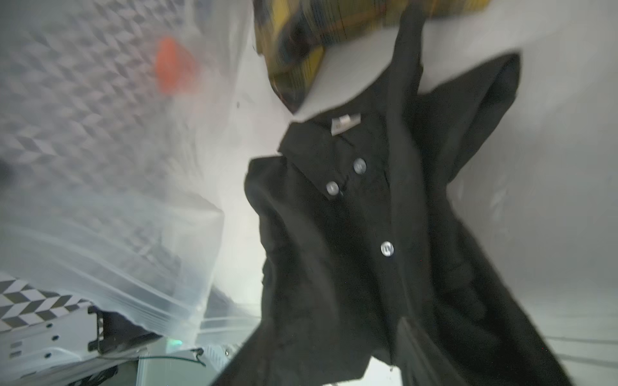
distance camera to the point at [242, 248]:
33.8 cm
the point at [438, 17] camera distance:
18.4 cm
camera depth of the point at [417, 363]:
6.5 cm
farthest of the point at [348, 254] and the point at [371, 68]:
the point at [371, 68]
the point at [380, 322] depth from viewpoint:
15.8 cm
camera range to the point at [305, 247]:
16.8 cm
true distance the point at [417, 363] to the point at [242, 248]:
30.8 cm
